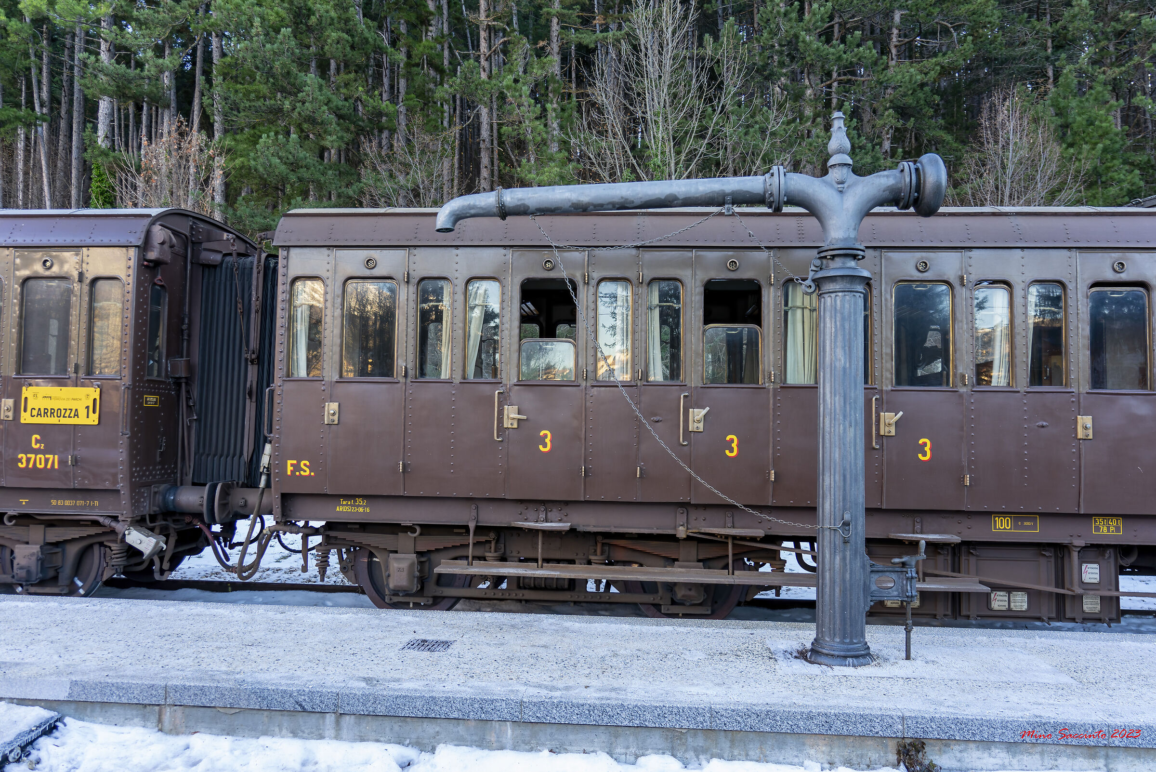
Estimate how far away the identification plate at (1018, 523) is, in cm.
663.3
